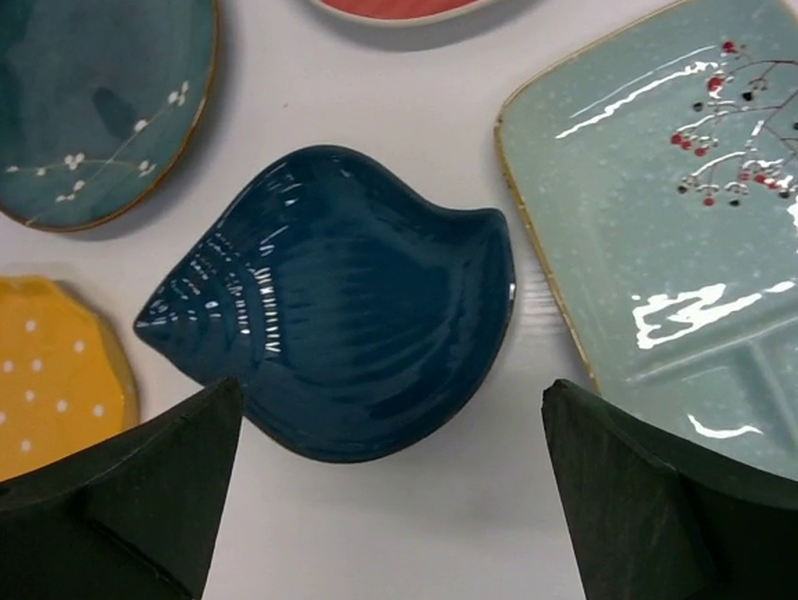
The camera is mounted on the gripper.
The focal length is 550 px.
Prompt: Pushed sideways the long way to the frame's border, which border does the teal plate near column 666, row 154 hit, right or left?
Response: left

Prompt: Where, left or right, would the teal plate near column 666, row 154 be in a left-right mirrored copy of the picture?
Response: left

